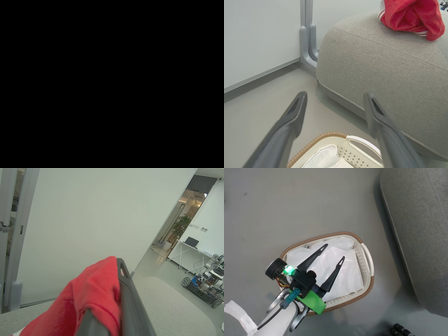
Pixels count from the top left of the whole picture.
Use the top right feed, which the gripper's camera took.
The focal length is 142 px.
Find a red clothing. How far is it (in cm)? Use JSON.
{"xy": [412, 15], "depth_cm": 33.5}
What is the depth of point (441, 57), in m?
0.319
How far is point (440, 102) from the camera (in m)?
0.314
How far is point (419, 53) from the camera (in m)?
0.332
